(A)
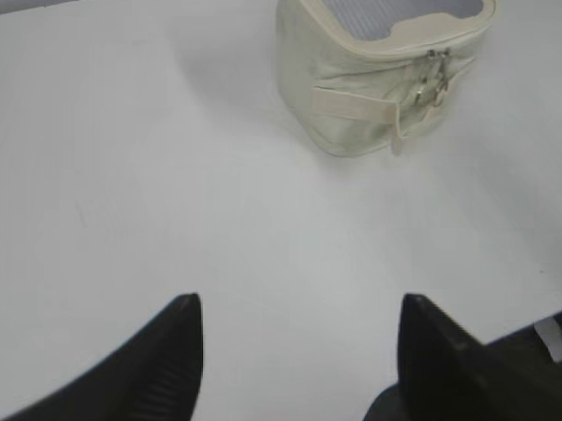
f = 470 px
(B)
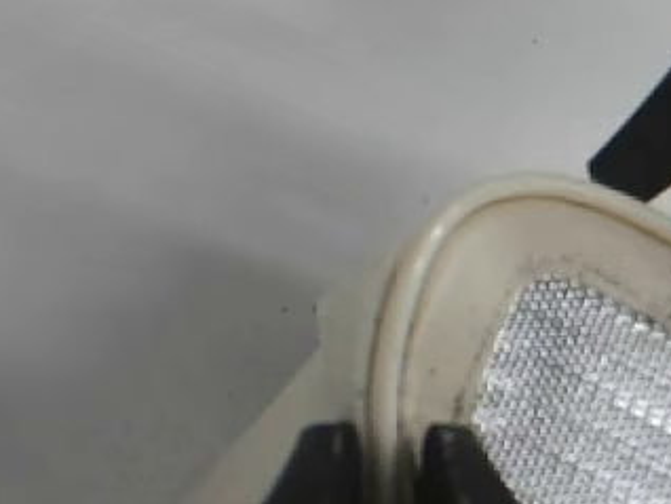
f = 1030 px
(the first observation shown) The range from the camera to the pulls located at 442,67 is 16.2 inches.
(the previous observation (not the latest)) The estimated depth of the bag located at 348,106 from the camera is 16.8 inches.
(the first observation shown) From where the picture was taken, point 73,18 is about 23.1 inches away.
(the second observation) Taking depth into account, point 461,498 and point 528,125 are 9.7 inches apart.
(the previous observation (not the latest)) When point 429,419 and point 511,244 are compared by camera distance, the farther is point 511,244.
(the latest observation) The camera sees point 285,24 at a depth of 12.6 inches.
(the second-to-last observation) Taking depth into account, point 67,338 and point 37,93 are 11.1 inches apart.
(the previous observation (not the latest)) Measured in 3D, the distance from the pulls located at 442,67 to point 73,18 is 17.7 inches.
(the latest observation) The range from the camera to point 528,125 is 13.0 inches.
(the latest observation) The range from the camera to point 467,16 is 13.5 inches.
